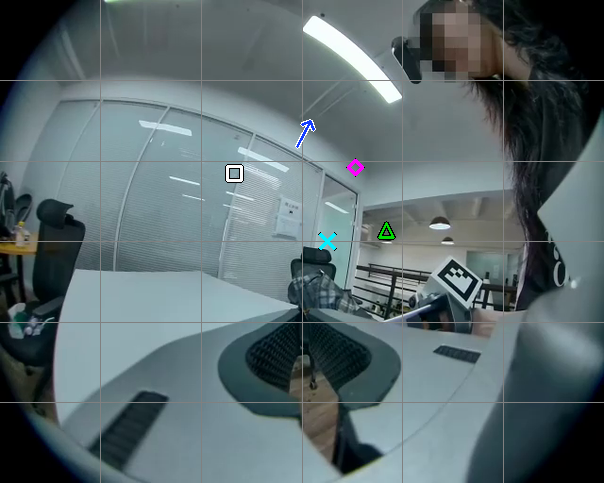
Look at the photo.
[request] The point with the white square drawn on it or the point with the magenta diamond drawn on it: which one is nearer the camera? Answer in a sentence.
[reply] Between the point with the white square drawn on it and the point with the magenta diamond drawn on it, the one more in the foreground is the point with the white square drawn on it.
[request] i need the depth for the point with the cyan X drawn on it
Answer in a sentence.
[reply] The point with the cyan X drawn on it sits 2.13 m from the camera.
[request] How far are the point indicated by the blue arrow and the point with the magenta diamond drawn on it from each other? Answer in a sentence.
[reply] Going straight from the point indicated by the blue arrow to the point with the magenta diamond drawn on it covers 1.18 m.
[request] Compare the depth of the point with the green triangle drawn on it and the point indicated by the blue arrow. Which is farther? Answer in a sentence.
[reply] Of the point with the green triangle drawn on it and the point indicated by the blue arrow, the one farther from the camera is the point with the green triangle drawn on it.
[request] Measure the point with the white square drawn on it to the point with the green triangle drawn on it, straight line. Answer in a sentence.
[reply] Straight-line distance, the point with the white square drawn on it to the point with the green triangle drawn on it: 5.32 m.
